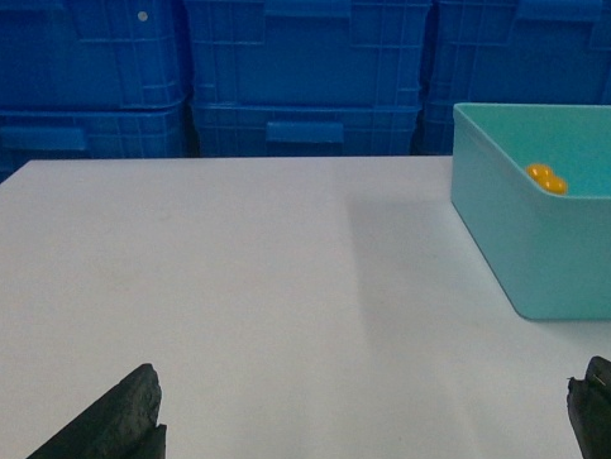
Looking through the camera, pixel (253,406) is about 29.2 cm away.
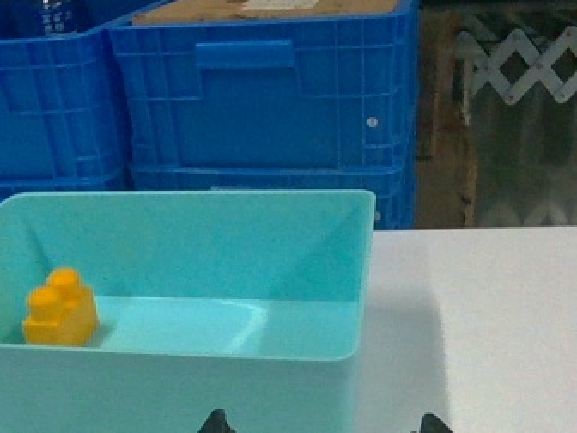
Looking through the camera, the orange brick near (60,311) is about 49.6 cm away.
